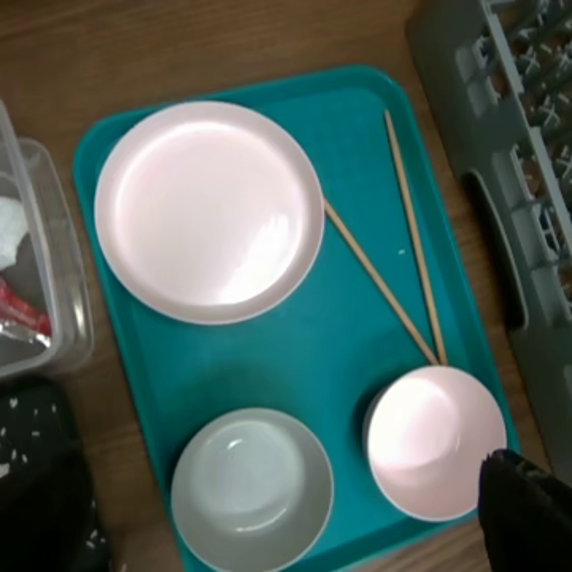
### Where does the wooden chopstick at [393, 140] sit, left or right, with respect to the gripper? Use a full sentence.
In this image, the wooden chopstick at [393, 140] sits on the gripper's right.

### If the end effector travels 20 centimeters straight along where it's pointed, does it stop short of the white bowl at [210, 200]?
Yes.

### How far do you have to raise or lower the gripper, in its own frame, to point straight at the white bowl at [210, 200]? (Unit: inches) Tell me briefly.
It's 2.2 inches down in the gripper's frame.

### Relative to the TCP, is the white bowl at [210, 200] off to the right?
No.

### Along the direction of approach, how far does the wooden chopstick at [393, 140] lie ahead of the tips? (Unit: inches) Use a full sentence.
Along the tool axis, the wooden chopstick at [393, 140] sits beyond the tool tip by 16.4 inches.

